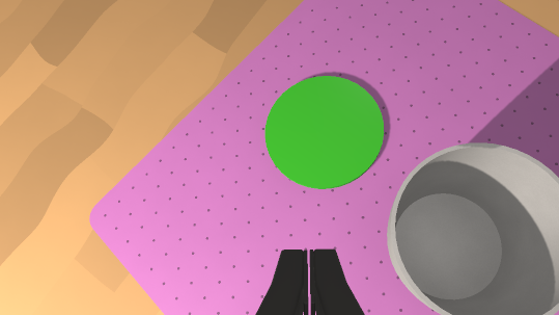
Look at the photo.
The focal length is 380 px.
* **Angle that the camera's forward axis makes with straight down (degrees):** 21
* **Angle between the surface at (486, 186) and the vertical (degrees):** 6
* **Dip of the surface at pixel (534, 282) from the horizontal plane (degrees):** 86
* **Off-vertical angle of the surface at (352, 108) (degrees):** 90
